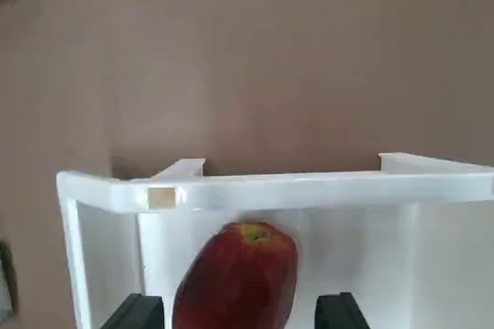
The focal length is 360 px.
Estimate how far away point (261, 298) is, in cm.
18.8
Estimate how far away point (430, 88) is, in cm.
24.3
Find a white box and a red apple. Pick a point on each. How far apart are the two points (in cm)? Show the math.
White box: at (446, 267), depth ≈ 22.6 cm
Red apple: at (235, 296), depth ≈ 18.5 cm
Difference in the image plane ≈ 13.1 cm
Depth difference = 22.6 − 18.5 = 4.1 cm
Total distance = √(difference in the image plane² + depth difference²) = √(13.1² + 4.1²) = 13.7 cm
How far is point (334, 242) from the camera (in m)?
0.255
